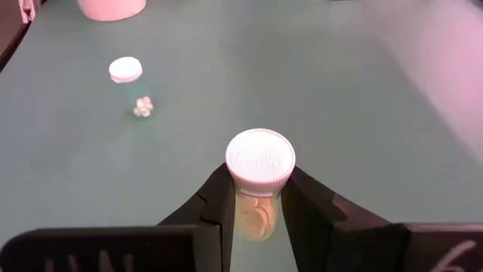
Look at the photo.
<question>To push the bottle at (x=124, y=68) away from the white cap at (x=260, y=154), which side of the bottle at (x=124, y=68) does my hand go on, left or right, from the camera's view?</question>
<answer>right</answer>
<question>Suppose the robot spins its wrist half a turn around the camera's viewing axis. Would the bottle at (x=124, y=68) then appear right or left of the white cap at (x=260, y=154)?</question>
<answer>right</answer>
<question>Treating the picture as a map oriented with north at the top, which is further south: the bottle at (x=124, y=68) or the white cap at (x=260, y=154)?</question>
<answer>the white cap</answer>
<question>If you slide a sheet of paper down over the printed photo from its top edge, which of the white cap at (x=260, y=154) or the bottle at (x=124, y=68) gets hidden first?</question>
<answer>the bottle</answer>
